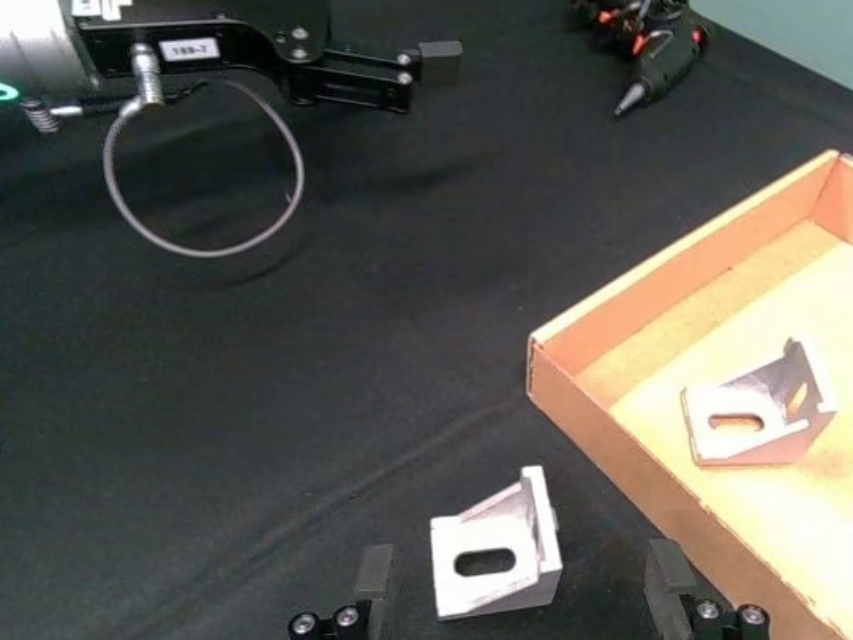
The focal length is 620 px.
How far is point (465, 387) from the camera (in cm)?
27.3
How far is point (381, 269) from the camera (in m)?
0.316
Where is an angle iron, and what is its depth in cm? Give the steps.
Position in the image: (495, 547)
Edges: (486, 497), (502, 610)
Apparent size = √((502 - 486)² + (610 - 497)²) = 114 px
True size ≈ 3.7 cm
Distance from the camera = focal length × true size / apparent size = 620 × 3.7 / 114 = 20.1 cm
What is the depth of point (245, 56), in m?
0.255
